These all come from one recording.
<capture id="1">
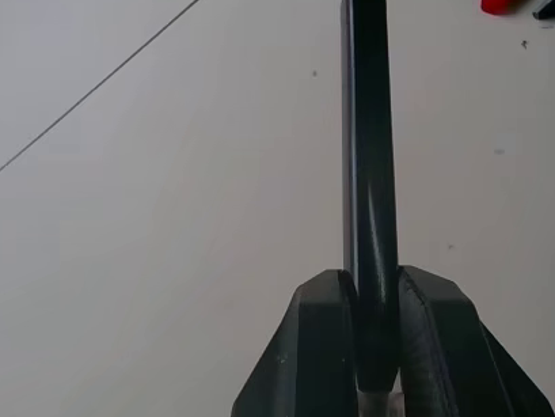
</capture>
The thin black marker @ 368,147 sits 0.103 meters from the camera.
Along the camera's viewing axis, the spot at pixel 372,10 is 0.111 meters out.
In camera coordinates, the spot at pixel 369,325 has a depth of 0.090 meters.
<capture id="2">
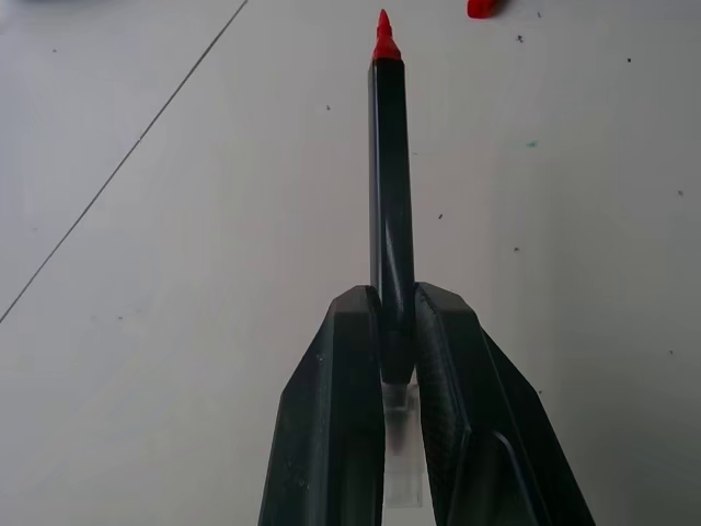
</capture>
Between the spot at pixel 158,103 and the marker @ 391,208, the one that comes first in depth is the marker @ 391,208.
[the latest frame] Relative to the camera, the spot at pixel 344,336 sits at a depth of 0.072 meters.
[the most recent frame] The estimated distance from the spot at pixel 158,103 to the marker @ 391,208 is 0.172 meters.
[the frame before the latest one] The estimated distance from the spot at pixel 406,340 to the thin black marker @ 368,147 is 0.039 meters.
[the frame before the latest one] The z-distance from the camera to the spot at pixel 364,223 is 0.098 meters.
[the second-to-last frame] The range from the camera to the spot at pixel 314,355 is 0.067 meters.
